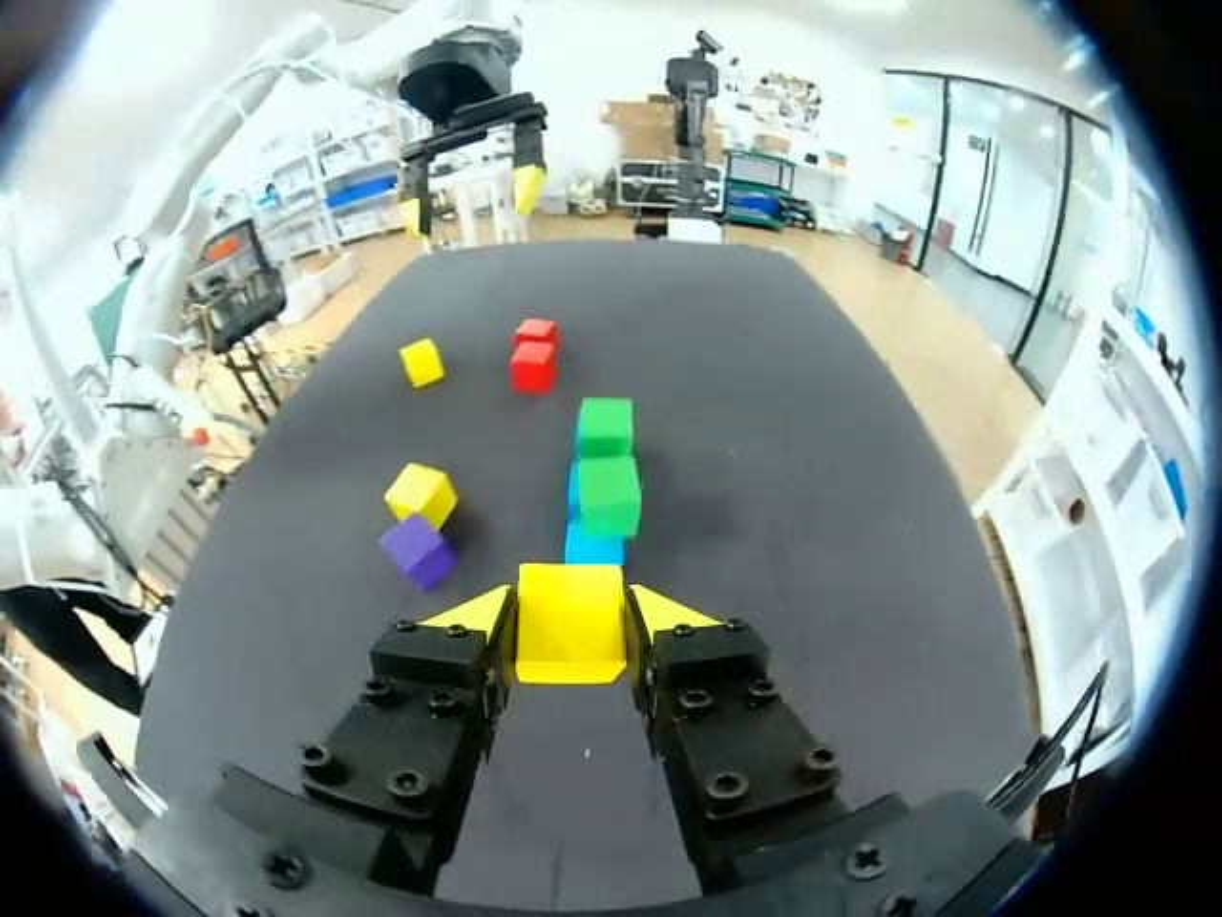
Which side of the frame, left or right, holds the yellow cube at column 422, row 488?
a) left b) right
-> a) left
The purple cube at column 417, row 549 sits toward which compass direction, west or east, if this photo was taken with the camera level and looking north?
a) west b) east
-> a) west
